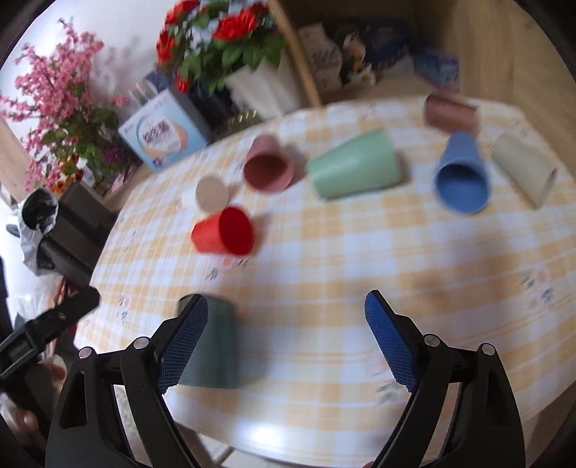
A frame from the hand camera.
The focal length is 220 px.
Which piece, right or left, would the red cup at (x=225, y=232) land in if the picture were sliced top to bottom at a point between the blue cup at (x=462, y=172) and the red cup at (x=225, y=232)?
left
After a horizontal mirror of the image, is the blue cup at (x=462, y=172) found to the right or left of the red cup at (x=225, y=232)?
left
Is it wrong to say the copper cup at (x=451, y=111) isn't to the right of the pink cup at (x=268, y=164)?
yes
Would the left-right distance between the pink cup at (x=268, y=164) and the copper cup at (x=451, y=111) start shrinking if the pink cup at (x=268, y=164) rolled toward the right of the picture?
yes
